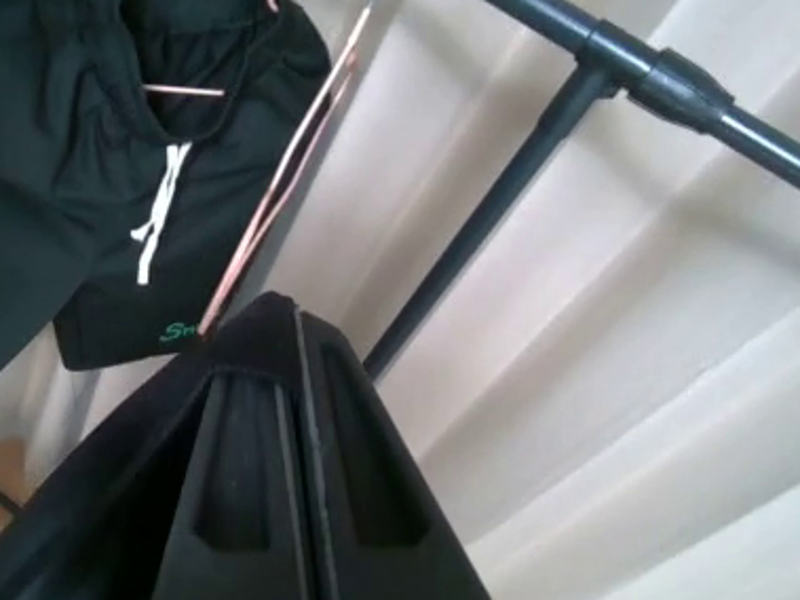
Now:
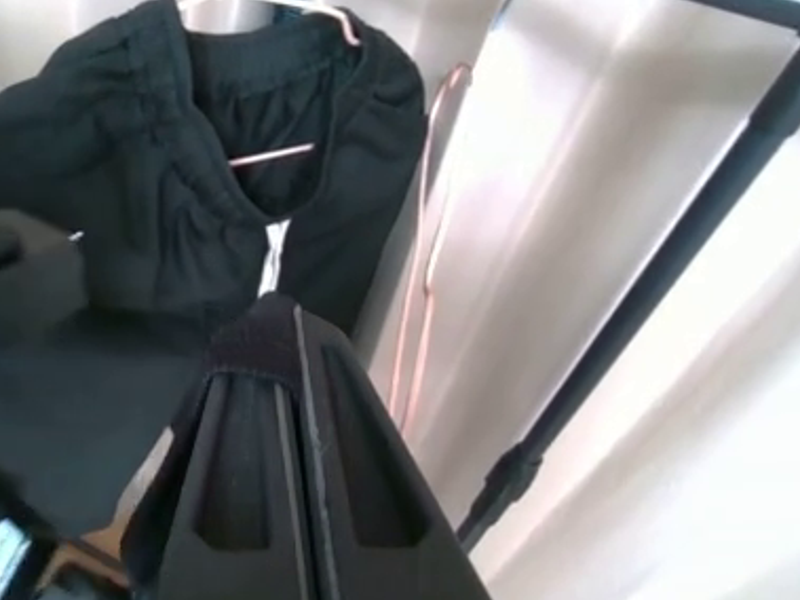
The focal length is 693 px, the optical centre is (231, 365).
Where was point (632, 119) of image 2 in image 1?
[494, 139]
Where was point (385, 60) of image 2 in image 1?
[299, 33]
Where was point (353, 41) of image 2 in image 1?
[273, 7]
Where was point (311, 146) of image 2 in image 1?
[222, 92]
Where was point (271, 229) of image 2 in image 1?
[171, 149]
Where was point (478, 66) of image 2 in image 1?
[374, 64]
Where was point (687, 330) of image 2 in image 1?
[512, 337]
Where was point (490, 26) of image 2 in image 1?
[391, 27]
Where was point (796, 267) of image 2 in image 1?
[600, 295]
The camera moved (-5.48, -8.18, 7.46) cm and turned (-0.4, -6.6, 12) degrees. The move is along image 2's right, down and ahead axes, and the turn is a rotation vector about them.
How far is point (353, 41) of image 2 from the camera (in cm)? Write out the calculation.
Match in image 1: (273, 7)
Lens distortion: small
Without the rotation = (273, 7) rotated by (0.4, 6.6, -12) degrees = (276, -11)
Disparity in x = 276 - 353 = -77 px
Pixels from centre = 276 - 231 = 45 px
Depth = (focal length * move right - pixels from centre * move ahead) / disparity = (693 * (-5.48) - 45 * 7.46) / (-77) = (-3797.64 - 335.7) / (-77) = -4133.34 / (-77) = 53.7 cm
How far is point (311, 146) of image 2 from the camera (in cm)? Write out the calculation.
Match in image 1: (222, 92)
Lens distortion: small
Without the rotation = (222, 92) rotated by (0.4, 6.6, -12) degrees = (244, 86)
Disparity in x = 244 - 311 = -67 px
Pixels from centre = 244 - 231 = 13 px
Depth = (focal length * move right - pixels from centre * move ahead) / disparity = (693 * (-5.48) - 13 * 7.46) / (-67) = (-3797.64 - 96.98) / (-67) = -3894.62 / (-67) = 58.1 cm
